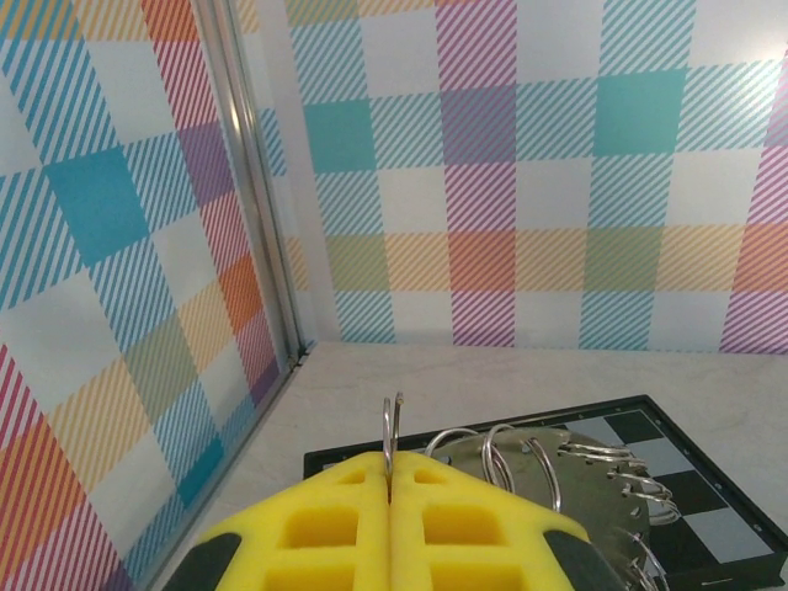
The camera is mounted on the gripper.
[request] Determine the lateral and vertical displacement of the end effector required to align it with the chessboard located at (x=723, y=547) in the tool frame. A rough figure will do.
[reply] right by 24 centimetres; down by 24 centimetres
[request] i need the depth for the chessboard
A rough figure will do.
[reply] 35 centimetres
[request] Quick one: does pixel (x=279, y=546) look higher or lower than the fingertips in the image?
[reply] lower
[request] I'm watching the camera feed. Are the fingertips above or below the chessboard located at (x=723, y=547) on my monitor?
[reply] above
